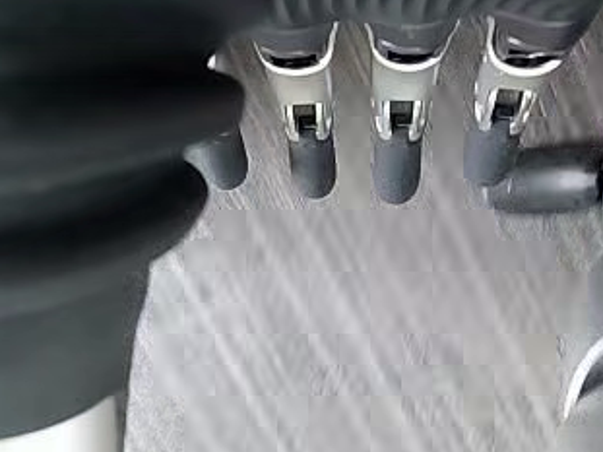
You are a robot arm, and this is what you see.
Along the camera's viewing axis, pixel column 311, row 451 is 694 mm out.
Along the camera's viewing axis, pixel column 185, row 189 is 71 mm out.
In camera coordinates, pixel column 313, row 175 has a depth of 186 mm.
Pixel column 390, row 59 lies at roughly 150 mm from the camera.
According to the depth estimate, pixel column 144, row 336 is 719 mm from the camera.
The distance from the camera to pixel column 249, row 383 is 695 mm.
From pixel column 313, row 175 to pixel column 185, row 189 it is 117 mm.
